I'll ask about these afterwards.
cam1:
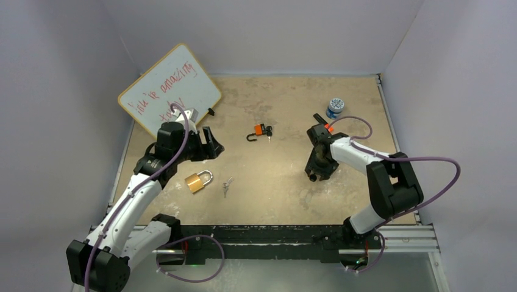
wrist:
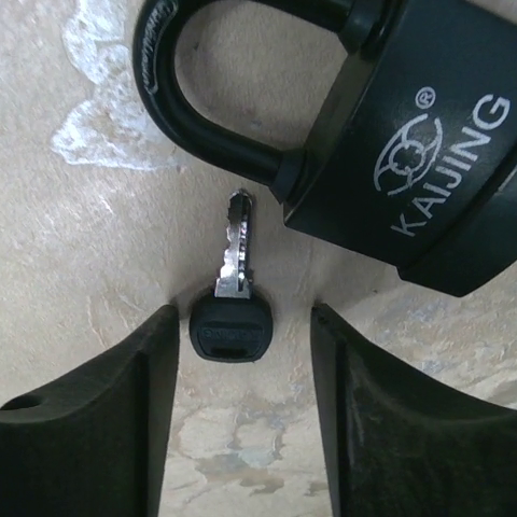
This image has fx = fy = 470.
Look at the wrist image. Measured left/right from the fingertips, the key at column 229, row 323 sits 0.005 m to the left.
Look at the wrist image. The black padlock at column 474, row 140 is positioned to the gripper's right.
